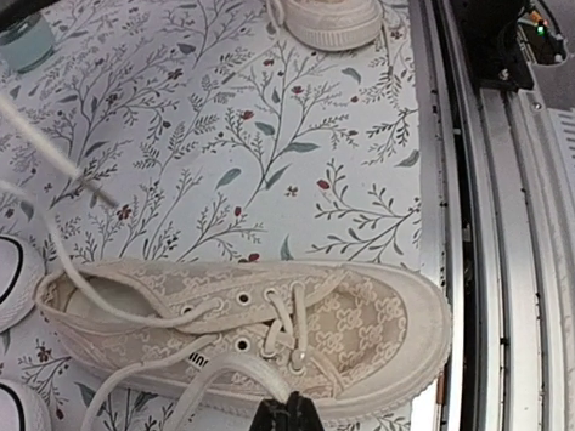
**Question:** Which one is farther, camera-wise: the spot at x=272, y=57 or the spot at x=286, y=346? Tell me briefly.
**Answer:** The spot at x=272, y=57 sits farther back.

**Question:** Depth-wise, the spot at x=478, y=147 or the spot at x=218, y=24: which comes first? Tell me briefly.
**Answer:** The closer one is the spot at x=478, y=147.

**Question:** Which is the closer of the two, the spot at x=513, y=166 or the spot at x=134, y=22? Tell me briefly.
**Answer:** The spot at x=513, y=166, I think.

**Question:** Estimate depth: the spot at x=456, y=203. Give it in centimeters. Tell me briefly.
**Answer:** 31.0 centimeters.

